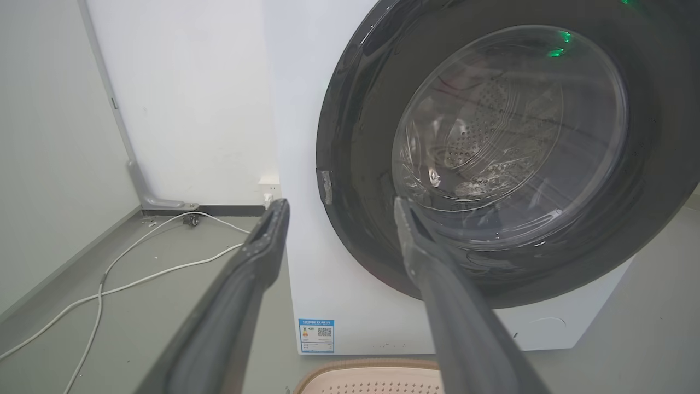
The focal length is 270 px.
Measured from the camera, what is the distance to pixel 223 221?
110.1 cm

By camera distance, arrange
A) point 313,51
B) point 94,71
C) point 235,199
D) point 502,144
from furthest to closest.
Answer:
point 235,199
point 94,71
point 502,144
point 313,51

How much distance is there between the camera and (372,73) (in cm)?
28.5

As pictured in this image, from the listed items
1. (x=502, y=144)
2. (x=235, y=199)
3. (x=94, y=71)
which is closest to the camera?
(x=502, y=144)

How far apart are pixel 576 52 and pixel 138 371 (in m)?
0.966

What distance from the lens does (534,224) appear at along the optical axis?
0.413 meters

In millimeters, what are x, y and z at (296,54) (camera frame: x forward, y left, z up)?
(291, 57, 145)

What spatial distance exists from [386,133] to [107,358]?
82.0 cm

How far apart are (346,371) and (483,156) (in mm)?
418

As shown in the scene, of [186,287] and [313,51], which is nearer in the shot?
[313,51]

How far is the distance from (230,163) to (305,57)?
83.7 cm

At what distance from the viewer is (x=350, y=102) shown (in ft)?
0.966

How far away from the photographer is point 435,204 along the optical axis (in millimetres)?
441

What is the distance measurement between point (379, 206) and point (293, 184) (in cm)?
12.2

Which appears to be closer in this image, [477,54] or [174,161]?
[477,54]

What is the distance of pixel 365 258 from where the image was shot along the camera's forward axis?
0.398 metres

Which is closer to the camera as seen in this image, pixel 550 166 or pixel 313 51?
pixel 313 51

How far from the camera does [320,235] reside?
16.58 inches

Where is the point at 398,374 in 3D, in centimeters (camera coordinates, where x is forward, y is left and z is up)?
(44.8, -8.4, -31.7)

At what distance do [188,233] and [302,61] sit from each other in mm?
999

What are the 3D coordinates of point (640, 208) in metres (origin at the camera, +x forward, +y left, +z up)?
(0.347, -0.399, -0.029)

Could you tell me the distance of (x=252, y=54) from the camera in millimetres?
827

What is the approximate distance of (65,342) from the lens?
62.5 cm
